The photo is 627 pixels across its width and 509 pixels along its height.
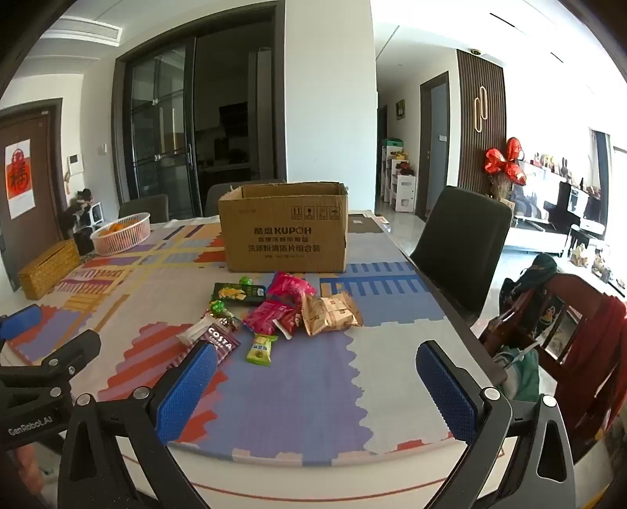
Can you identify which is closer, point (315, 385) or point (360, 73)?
point (315, 385)

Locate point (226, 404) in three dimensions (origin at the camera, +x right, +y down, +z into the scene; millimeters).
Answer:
(-96, 142, 214)

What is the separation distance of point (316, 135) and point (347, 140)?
0.20 metres

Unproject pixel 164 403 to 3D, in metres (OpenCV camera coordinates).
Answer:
(-0.050, 0.044, 0.058)

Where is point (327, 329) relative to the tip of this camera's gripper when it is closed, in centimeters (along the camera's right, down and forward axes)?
(1.2, 4.1, 17.9)

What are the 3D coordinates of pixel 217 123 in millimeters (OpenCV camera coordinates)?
(-835, -1226, 1631)

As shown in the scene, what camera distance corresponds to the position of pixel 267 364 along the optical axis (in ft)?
0.88

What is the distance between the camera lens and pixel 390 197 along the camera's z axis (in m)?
3.85

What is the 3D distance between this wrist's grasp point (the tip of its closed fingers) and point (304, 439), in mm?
131

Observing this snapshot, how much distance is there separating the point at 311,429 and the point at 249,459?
2.61 inches

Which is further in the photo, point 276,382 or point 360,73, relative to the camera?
point 360,73

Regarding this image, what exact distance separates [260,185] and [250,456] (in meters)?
0.51

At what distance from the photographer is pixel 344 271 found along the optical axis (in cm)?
45.8

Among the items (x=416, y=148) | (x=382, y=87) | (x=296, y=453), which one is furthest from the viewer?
(x=382, y=87)

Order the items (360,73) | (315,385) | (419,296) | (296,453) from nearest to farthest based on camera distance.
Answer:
1. (296,453)
2. (315,385)
3. (419,296)
4. (360,73)

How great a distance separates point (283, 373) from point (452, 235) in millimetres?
757

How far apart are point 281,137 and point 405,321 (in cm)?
144.4

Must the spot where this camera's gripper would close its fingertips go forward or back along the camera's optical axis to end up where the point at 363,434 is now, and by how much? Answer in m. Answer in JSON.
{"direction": "forward", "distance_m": 0.054}

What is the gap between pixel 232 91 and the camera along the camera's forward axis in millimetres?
1486

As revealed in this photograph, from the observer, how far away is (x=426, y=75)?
2.29m

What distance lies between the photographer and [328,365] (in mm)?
268

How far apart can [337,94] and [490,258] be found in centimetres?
131.9

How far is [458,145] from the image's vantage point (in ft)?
6.58

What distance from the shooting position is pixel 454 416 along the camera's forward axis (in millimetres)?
65

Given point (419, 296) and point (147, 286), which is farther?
point (147, 286)

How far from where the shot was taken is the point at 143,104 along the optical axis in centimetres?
125.5

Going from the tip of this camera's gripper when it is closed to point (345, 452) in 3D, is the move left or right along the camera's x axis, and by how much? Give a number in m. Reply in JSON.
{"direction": "right", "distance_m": 0.024}
